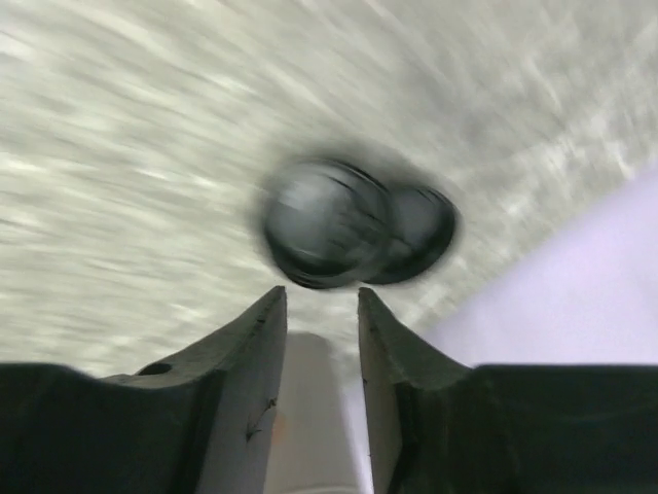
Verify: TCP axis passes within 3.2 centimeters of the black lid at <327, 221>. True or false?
false
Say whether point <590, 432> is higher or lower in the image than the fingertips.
lower
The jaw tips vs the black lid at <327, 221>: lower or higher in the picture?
lower
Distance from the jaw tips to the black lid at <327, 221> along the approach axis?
10.4 centimeters
